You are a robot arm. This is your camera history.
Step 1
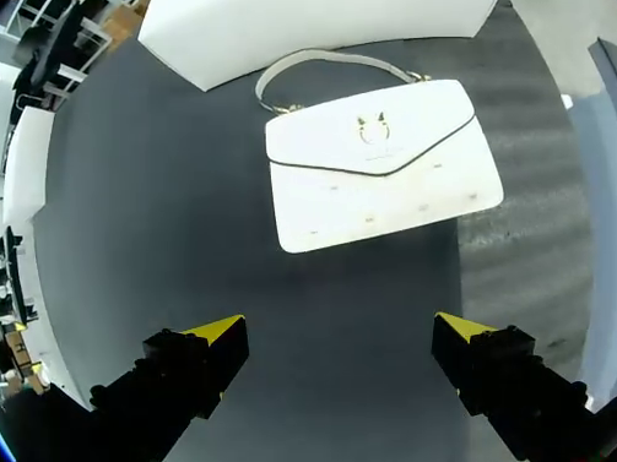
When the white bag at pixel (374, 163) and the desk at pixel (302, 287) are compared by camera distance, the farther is the desk.
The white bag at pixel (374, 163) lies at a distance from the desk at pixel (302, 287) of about one hundred fifty-four millimetres.
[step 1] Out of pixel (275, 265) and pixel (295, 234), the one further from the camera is pixel (275, 265).
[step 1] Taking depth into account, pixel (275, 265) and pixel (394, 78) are two hundred fifty-three millimetres apart.
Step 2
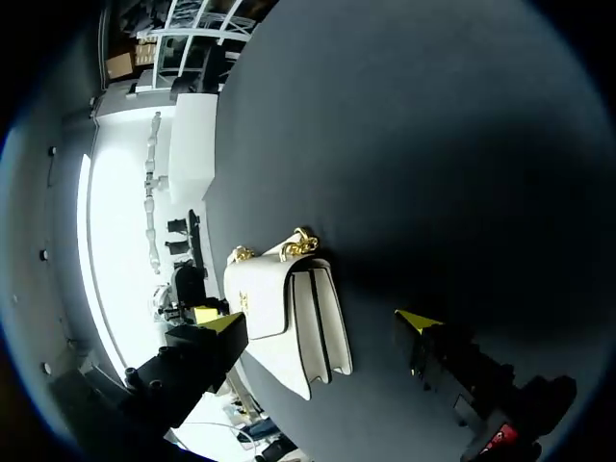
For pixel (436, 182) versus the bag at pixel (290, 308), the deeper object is the bag at pixel (290, 308).
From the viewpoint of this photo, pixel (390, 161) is one hundred twenty-one millimetres away.
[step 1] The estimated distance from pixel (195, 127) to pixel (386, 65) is two hundred fifty-six millimetres.
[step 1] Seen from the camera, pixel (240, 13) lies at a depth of one hundred eighty-five millimetres.
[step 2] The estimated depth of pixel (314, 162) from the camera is one hundred seventy-nine millimetres.
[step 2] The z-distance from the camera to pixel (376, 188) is one hundred thirty-three millimetres.
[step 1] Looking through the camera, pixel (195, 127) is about three hundred eleven millimetres away.
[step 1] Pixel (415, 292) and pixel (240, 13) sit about three hundred forty-two millimetres from each other.
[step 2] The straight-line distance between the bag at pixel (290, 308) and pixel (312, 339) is thirty-eight millimetres.
